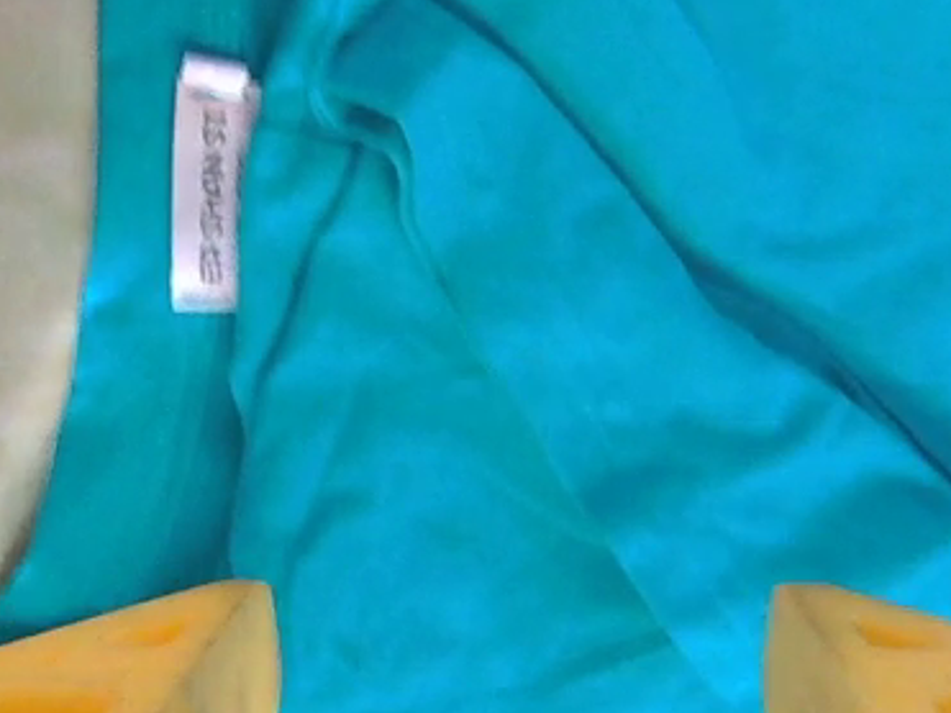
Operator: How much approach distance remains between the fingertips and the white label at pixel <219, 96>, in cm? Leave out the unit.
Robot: 9.2
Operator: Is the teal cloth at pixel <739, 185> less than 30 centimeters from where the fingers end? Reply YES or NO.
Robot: YES
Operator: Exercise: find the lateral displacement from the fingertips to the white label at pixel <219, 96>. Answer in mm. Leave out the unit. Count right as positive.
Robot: -52
